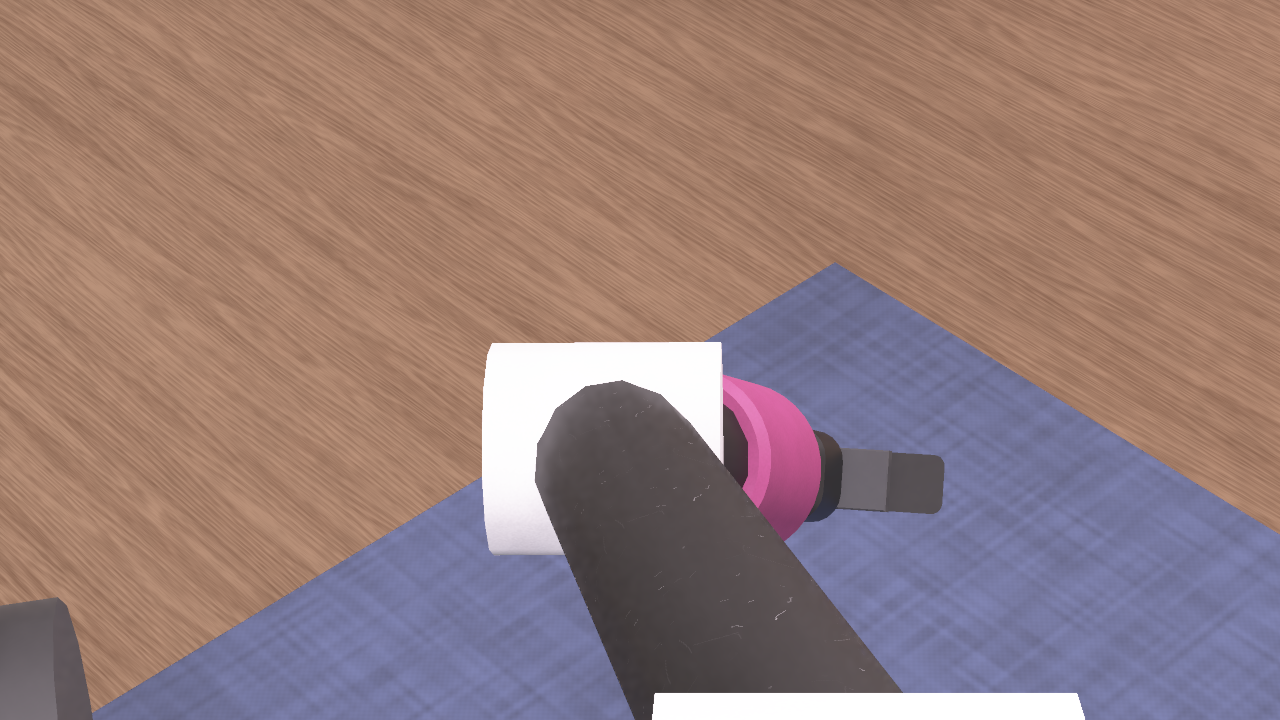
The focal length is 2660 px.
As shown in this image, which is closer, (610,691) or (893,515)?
(610,691)

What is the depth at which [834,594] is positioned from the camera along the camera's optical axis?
1070 millimetres

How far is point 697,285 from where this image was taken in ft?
8.916

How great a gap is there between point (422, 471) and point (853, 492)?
5.365 ft

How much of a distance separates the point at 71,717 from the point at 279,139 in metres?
2.156

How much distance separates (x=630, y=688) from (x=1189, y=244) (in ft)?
7.565

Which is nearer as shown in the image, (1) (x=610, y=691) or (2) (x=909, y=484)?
(2) (x=909, y=484)

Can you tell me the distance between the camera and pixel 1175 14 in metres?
3.077

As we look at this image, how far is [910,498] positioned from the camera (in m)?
0.903

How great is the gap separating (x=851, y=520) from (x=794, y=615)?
625 millimetres

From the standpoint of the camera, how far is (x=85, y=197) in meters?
2.871

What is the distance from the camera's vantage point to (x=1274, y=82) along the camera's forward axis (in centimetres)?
296.4

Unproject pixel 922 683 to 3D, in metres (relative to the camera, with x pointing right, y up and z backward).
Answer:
(0.109, -0.125, -1.031)

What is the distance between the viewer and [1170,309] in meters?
2.662

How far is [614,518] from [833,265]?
0.658m

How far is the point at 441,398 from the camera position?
8.510ft

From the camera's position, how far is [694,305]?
269.2cm

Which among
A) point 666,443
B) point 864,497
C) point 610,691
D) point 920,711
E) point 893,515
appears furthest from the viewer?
point 893,515

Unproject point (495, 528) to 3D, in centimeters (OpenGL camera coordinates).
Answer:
(-4.0, -4.6, -72.9)

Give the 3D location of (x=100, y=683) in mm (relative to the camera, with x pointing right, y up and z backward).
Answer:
(-469, -281, -2315)

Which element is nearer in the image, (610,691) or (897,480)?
(897,480)

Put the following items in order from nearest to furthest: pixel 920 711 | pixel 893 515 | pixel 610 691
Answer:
pixel 920 711 → pixel 610 691 → pixel 893 515

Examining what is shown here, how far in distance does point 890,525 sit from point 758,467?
0.991 ft
